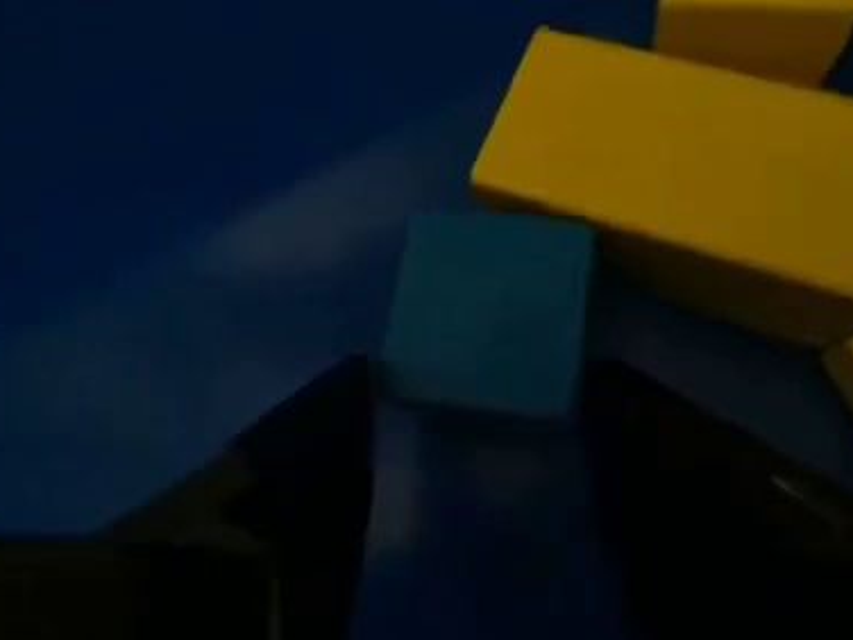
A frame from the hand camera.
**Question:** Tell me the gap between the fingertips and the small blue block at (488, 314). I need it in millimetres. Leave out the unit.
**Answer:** 12

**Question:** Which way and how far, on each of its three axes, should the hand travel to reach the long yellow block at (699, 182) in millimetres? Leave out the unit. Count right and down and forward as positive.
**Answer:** [28, -32, -1]

